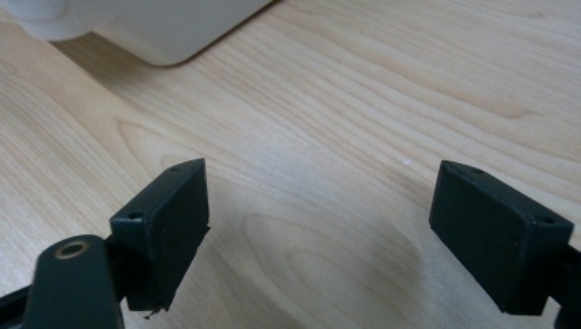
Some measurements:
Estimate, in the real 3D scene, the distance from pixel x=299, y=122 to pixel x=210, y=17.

0.074 metres

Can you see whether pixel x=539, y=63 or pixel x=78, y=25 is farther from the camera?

pixel x=539, y=63

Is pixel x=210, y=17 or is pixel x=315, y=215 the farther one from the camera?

pixel x=210, y=17

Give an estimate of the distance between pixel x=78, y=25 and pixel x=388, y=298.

0.144 metres

